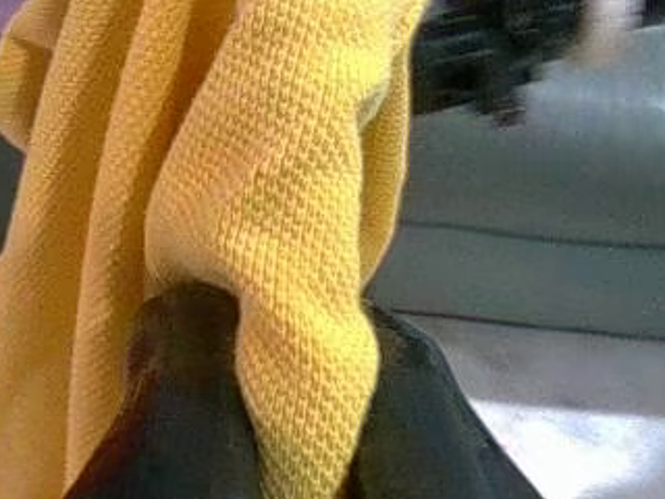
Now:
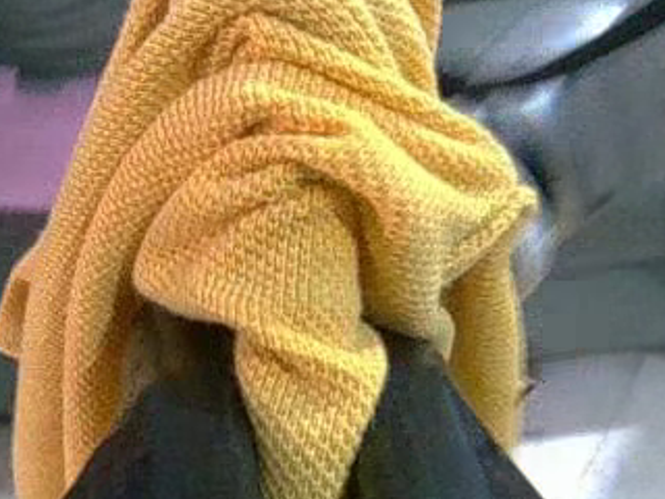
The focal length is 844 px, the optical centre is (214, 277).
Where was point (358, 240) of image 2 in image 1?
moved
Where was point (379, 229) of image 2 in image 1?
moved
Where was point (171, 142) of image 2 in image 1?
moved
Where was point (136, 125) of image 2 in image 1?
moved
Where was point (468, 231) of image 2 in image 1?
moved
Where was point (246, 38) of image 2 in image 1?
moved
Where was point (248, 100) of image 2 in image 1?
moved
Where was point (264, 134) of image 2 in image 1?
moved
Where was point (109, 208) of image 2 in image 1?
moved
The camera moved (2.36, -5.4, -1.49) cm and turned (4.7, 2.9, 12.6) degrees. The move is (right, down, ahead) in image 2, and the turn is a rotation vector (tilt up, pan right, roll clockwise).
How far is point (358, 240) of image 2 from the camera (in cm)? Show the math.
In image 1: it moved, so can't triangulate
Depth ≈ 7.7 cm
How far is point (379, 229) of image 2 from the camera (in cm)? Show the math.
In image 1: it moved, so can't triangulate
Depth ≈ 7.6 cm
